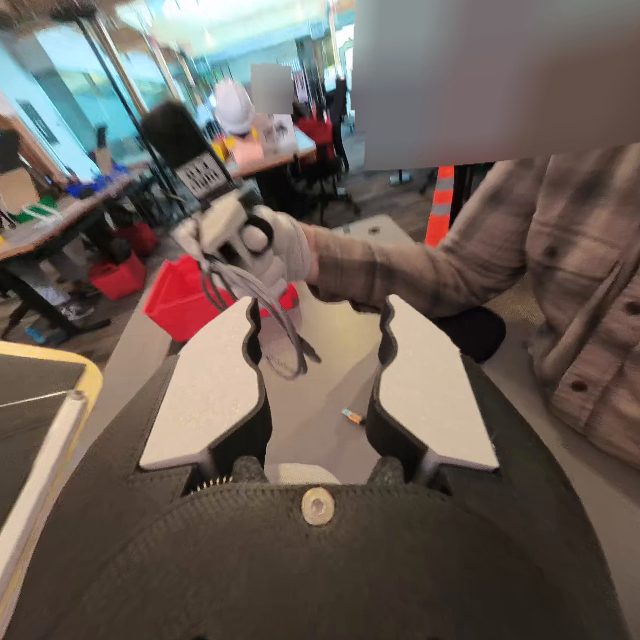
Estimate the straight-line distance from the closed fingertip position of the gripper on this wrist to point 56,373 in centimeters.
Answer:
33.2

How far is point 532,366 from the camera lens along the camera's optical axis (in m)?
0.376

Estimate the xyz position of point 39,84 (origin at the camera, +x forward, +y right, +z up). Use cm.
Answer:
(427.2, -446.8, 374.7)

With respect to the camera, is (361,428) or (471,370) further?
(361,428)

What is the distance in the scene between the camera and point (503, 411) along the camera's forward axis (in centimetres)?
7.0

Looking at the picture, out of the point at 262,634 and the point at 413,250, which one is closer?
the point at 262,634

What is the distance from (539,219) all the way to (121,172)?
4.070 meters

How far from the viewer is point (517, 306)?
45.6 centimetres

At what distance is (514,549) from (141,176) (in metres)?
4.401

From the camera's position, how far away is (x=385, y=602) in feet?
0.127

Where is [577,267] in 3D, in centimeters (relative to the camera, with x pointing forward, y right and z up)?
(27.2, 26.2, 5.3)

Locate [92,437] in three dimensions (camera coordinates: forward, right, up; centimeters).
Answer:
(45.5, -38.6, -19.9)

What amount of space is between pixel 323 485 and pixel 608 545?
1.187 ft

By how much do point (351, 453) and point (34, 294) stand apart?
2.604m

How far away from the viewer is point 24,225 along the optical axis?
2098 millimetres

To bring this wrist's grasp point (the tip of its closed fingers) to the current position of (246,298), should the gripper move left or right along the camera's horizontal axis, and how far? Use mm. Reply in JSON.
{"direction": "left", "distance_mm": 33}

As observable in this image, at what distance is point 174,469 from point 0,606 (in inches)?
9.92

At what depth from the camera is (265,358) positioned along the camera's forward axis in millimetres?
498

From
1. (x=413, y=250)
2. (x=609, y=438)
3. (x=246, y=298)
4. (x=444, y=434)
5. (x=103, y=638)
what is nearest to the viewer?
(x=103, y=638)

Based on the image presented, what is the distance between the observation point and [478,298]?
0.401 meters

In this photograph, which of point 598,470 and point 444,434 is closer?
point 444,434

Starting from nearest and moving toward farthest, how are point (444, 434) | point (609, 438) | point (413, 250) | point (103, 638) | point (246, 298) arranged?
point (103, 638) → point (444, 434) → point (246, 298) → point (609, 438) → point (413, 250)

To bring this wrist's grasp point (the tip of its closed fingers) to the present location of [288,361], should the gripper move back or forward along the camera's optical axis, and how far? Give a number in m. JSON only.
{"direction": "forward", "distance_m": 0.337}

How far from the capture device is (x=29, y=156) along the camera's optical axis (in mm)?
3164

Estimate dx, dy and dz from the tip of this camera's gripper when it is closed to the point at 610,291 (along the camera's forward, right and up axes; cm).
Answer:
(11.2, 27.5, 1.6)

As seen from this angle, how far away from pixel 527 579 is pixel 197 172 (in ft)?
1.105

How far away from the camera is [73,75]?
435.6 cm
